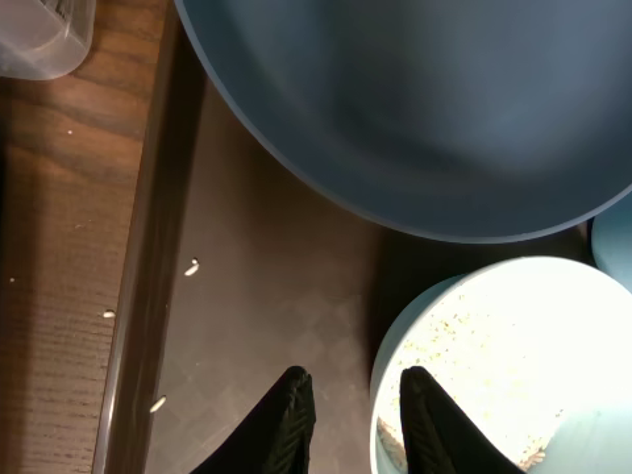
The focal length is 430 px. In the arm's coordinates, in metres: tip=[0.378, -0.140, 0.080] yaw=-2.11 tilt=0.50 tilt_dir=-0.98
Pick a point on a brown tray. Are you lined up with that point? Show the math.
Brown tray: at (306, 281)
Where the gripper would land: (301, 315)
Gap right in the image ~ 0.002 m
Gap up in the image ~ 0.015 m
Image right, in the arm's axes = (cos(yaw), sin(yaw)) = (cos(-2.11), sin(-2.11)) = (-0.513, -0.858)
Image up, in the arm's axes = (-sin(yaw), cos(yaw)) = (0.858, -0.513)
Move = gap right * image right + gap up * image up = 0.002 * (-0.513, -0.858) + 0.015 * (0.858, -0.513) = (0.012, -0.009) m
Target = tip + move = (0.378, -0.140) + (0.012, -0.009) = (0.390, -0.149) m
Distance to move = sqrt(0.012**2 + (-0.009)**2) = 0.015 m
Lined up (within 0.02 m)? 0.015 < 0.02, so yes
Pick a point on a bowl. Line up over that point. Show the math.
Bowl: at (593, 342)
Where the gripper would land: (301, 315)
Gap right in the image ~ 0.118 m
Gap up in the image ~ -0.010 m
Image right, in the arm's axes = (cos(yaw), sin(yaw)) = (cos(-2.11), sin(-2.11)) = (-0.513, -0.858)
Image up, in the arm's axes = (-sin(yaw), cos(yaw)) = (0.858, -0.513)
Move = gap right * image right + gap up * image up = 0.118 * (-0.513, -0.858) + (-0.010) * (0.858, -0.513) = (-0.069, -0.096) m
Target = tip + move = (0.378, -0.140) + (-0.069, -0.096) = (0.309, -0.236) m
Distance to move = sqrt((-0.069)**2 + (-0.096)**2) = 0.118 m
Lined up already (within 0.02 m)? 0.118 >= 0.02, so no
